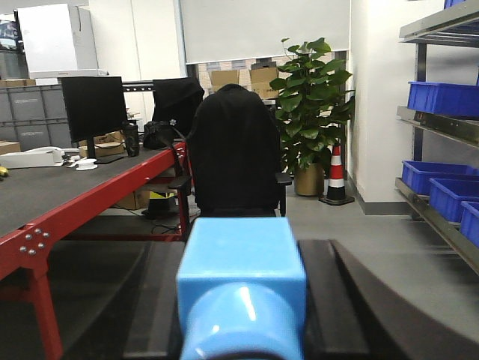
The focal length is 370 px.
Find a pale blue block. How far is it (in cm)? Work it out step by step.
Pixel: (241, 259)
Edge pixels: (177, 288), (307, 288)
Apparent size = 307 - 177 = 130 px
Actual size: about 2.9 cm
Depth = focal length * actual size / apparent size = 370 * 2.9 / 130 = 8.3 cm
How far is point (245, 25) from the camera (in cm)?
341.7
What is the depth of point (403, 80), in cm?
258.3
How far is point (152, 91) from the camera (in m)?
2.607
